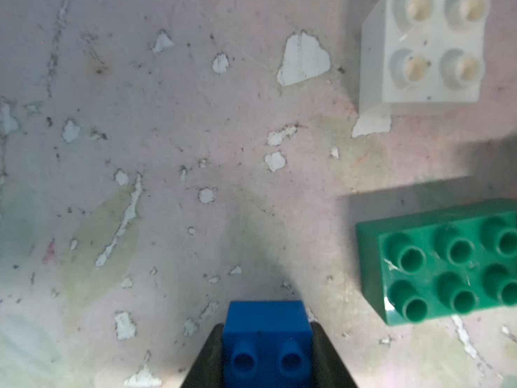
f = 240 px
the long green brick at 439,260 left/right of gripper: Right.
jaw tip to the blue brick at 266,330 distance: 1.9 cm.
